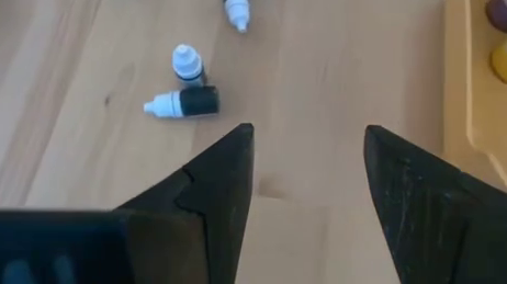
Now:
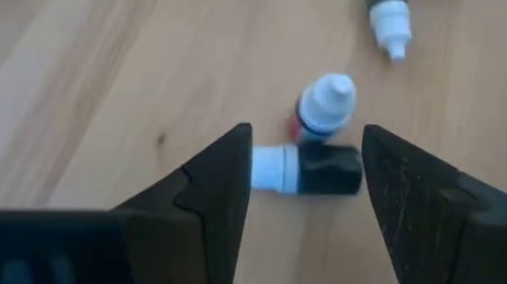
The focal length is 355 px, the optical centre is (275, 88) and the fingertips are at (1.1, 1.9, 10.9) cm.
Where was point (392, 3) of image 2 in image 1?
out of view
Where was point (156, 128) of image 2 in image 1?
[103, 95]
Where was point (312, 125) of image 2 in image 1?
[181, 75]
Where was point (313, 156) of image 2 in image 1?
[189, 94]
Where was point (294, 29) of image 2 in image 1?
[181, 22]
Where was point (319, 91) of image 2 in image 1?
[176, 56]
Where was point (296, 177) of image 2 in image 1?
[180, 106]
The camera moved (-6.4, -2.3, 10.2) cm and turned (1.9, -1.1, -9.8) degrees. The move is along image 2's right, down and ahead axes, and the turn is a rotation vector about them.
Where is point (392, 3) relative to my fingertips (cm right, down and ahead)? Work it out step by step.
In image 1: out of view, so can't triangulate
Estimated depth ~ 15.2 cm
Right of the camera = (x - centre x) * depth / focal length = (392 - 275) * 15.2 / 355 = 5.0 cm
Down from the camera = (y - centre y) * depth / focal length = (3 - 88) * 15.2 / 355 = -3.6 cm
From the fingertips = (right, down, depth) - fingertips = (5.0, -3.6, 15.2) - (1.1, 1.9, 10.9) = (3.9, -5.5, 4.3) cm
Between the fingers? no
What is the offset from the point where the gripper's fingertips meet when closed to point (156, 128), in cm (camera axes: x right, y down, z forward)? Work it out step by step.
In image 1: (103, 95)
Lens distortion: small
With the camera's turn undone = (103, 95) rotated by (-1.9, 1.1, 9.8) degrees = (112, 78)
Disparity in y = 78 - 128 = -50 px
Pixels from centre = 78 - 88 = -10 px
Depth = (focal length * move down - pixels from centre * move ahead) / disparity = (355 * (-2.3) - (-10) * 10.2) / (-50) = (-816.5 - (-102)) / (-50) = -714.5 / (-50) = 14.3 cm
Right of the camera = (x - centre x) * depth / focal length = (156 - 275) * 14.3 / 355 = -4.8 cm
Down from the camera = (y - centre y) * depth / focal length = (128 - 88) * 14.3 / 355 = 1.6 cm
From the fingertips = (right, down, depth) - fingertips = (-4.8, 1.6, 14.3) - (1.1, 1.9, 10.9) = (-5.9, -0.3, 3.4) cm
Between the fingers? no
